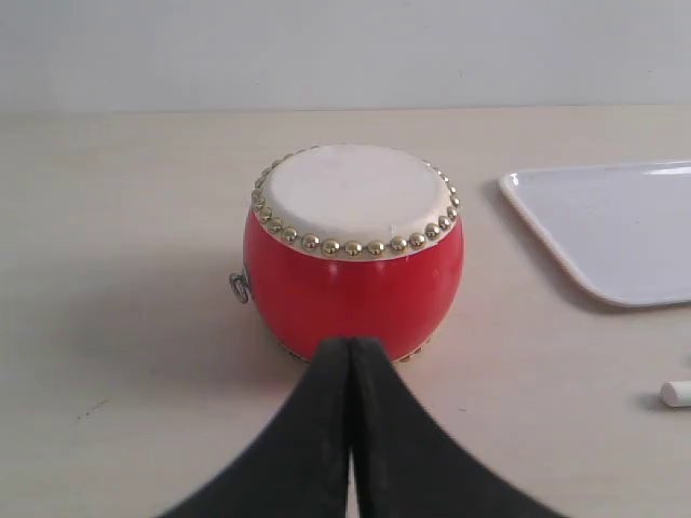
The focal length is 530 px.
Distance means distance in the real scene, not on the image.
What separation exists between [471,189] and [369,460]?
0.47 metres

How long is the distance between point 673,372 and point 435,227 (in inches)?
7.51

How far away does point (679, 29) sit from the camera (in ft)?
2.12

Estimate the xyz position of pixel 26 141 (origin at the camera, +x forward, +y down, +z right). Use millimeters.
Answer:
(571, -99, -337)

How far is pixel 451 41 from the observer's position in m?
0.63

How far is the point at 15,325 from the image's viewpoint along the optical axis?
360 mm

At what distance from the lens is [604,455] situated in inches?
11.52

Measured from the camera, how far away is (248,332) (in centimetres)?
35.9

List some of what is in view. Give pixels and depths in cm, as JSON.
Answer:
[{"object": "red drum", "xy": [355, 254], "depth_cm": 27.1}, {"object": "tray", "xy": [615, 226], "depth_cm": 46.7}]

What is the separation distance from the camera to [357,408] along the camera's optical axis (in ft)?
0.31

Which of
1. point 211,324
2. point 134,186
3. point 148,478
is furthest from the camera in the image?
point 134,186

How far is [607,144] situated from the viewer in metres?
0.60

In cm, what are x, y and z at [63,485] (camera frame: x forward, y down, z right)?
(27.2, 12.7, -14.2)

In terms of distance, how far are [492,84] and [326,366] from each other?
0.64m

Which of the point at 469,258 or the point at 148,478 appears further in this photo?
the point at 469,258

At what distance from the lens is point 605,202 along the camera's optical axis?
0.50m

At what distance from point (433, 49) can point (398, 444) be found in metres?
0.62

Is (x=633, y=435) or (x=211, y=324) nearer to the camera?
(x=633, y=435)
